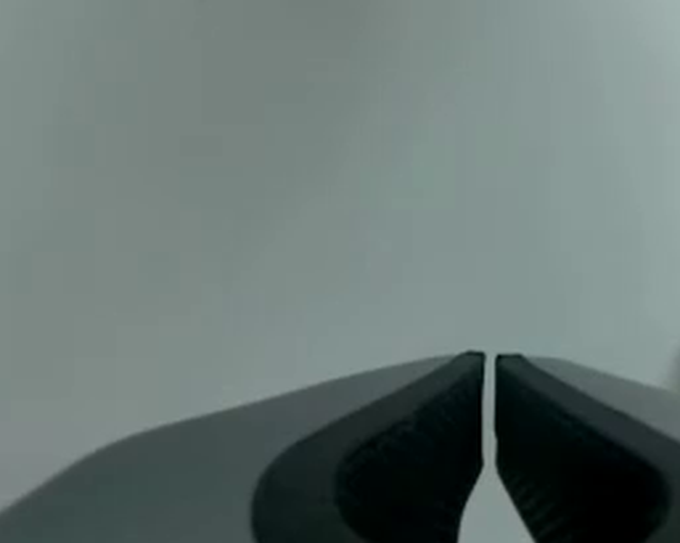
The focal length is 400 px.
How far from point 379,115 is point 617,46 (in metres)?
0.136

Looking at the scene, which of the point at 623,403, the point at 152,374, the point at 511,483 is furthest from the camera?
the point at 152,374

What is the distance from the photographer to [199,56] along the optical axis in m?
0.142

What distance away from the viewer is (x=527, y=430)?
3.47 inches

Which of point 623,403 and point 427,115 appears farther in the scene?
point 427,115

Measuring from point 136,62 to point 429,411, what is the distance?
0.506ft

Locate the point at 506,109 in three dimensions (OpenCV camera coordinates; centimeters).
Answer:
(6.7, -6.6, 14.5)

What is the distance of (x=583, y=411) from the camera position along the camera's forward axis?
69 millimetres

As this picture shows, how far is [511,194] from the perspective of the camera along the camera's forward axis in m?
0.144

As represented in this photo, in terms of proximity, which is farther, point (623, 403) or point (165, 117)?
point (165, 117)

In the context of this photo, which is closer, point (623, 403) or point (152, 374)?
point (623, 403)

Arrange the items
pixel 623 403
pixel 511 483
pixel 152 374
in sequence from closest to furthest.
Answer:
pixel 623 403 → pixel 511 483 → pixel 152 374

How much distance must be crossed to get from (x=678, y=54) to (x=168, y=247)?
0.885 ft

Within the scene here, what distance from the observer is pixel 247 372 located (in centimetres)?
14.1

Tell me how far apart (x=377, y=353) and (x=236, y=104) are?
10.1cm

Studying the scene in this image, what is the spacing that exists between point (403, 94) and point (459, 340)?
0.096 metres

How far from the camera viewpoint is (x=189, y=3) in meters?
0.142

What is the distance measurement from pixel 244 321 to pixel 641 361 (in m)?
0.160

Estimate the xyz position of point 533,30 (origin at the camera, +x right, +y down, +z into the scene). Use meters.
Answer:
(0.085, -0.111, 0.146)

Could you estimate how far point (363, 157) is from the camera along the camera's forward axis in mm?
144

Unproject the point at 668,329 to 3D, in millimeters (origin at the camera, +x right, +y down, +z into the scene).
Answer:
(143, 36, 144)

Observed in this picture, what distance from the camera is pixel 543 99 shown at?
14.5 centimetres

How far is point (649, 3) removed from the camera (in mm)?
148
